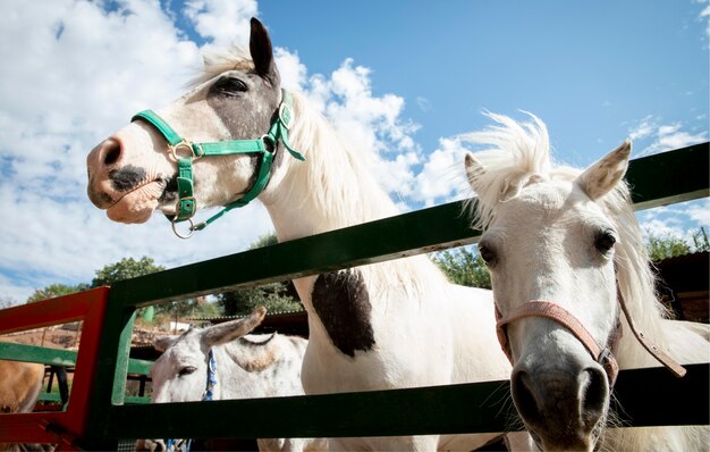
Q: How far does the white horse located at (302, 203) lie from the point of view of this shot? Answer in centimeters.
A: ~139.0 cm
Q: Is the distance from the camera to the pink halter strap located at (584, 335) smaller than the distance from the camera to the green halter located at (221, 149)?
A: yes
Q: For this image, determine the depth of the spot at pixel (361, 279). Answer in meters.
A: ~1.292 m
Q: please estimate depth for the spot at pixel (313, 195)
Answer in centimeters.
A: ~138.6 cm
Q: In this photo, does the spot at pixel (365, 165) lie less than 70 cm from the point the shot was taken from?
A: no
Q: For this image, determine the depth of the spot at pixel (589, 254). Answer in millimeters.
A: ~869 mm
